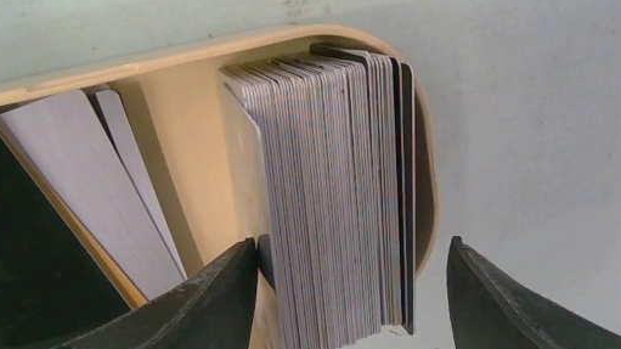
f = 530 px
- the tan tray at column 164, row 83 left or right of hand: left
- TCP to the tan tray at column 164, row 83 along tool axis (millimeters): 56
